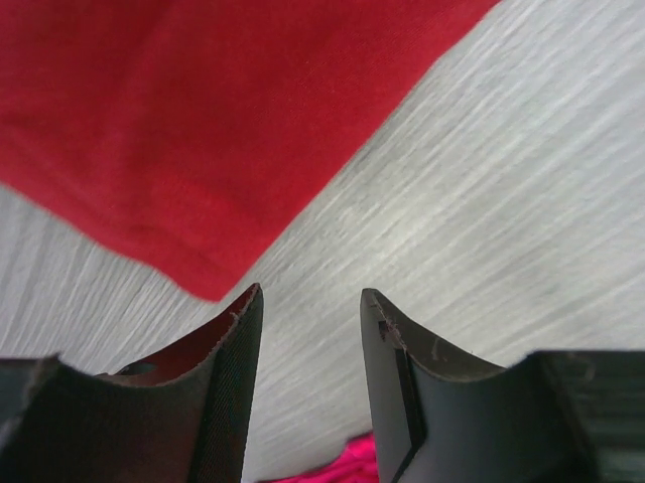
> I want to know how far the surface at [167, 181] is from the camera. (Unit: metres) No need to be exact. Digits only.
0.16
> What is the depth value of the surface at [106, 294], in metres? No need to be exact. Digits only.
0.21
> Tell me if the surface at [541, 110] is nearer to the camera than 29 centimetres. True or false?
true
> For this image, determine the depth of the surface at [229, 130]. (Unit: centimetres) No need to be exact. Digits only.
15
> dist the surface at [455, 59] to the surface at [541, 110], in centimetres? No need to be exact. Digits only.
4
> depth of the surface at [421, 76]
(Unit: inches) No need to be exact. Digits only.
5
